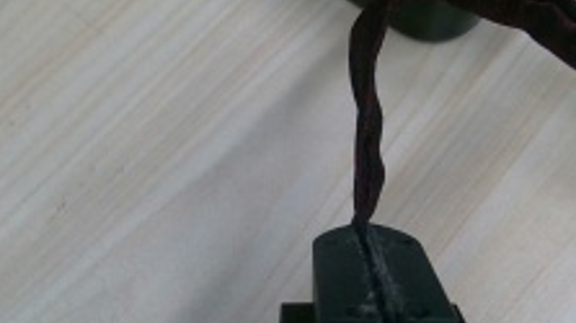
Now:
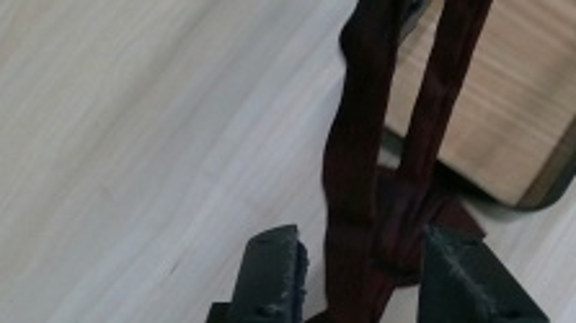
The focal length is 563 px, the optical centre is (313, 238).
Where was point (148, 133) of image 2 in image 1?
out of view
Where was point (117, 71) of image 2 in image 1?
out of view
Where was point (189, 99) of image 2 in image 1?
out of view
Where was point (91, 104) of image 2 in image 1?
out of view
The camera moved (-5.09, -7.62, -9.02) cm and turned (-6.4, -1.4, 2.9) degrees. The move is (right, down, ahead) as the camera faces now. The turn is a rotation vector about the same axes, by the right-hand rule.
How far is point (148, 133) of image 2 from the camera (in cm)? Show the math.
In image 1: out of view, so can't triangulate
Depth by eye ≈ 27.6 cm
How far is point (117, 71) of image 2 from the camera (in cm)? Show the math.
In image 1: out of view, so can't triangulate
Depth by eye ≈ 28.2 cm
